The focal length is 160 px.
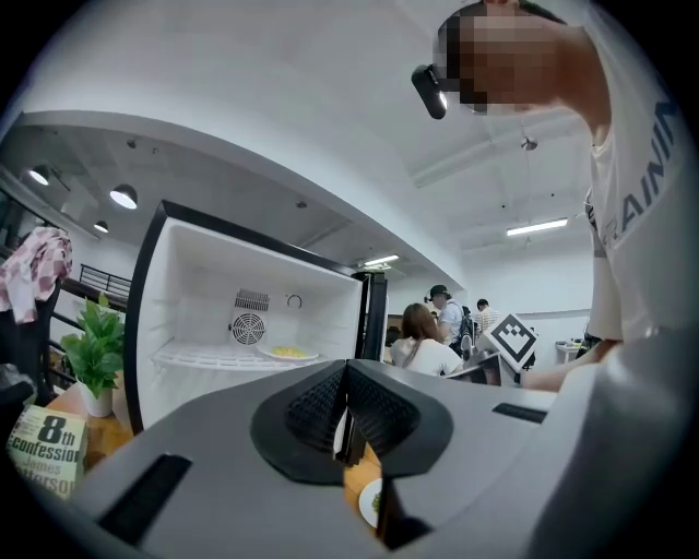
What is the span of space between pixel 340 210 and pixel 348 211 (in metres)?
0.088

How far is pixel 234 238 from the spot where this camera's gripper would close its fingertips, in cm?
23.1

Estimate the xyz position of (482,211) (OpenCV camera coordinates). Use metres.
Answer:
(2.676, -1.354, 2.555)

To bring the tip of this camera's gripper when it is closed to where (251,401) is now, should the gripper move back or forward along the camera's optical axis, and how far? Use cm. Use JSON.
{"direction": "back", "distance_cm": 5.6}

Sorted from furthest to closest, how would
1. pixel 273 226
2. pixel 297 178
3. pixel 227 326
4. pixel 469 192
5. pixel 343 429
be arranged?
1. pixel 273 226
2. pixel 469 192
3. pixel 297 178
4. pixel 227 326
5. pixel 343 429

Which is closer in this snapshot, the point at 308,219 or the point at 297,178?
the point at 297,178

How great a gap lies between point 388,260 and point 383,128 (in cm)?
329.7

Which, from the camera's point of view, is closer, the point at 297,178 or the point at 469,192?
the point at 297,178

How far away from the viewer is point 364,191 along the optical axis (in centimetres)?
166.5

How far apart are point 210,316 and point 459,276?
4.466 m

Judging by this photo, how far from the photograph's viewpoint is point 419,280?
4642 millimetres

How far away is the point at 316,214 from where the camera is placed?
2.984 m

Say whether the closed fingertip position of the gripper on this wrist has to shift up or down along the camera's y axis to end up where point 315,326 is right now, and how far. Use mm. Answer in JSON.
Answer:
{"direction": "down", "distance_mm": 79}

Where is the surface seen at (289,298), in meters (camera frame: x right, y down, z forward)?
(-0.167, 0.056, 0.477)

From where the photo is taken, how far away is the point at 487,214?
2.578m

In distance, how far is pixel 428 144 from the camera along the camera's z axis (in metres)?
1.818

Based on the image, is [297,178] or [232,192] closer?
[297,178]

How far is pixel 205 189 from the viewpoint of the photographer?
84.12 inches

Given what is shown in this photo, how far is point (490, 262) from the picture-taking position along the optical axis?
3336 millimetres

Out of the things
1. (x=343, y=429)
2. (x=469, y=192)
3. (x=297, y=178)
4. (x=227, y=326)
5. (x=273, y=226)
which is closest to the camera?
(x=343, y=429)

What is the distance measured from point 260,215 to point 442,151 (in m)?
3.382

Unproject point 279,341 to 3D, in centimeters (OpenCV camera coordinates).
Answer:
(-19.2, 17.7, 44.0)

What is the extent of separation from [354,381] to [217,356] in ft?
0.978

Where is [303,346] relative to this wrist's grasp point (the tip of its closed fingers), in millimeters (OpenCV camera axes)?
(-135, 146, 353)

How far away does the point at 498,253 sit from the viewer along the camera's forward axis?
3.225 metres

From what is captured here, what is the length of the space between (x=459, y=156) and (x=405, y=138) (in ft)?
2.769

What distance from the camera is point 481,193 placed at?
87.17 inches
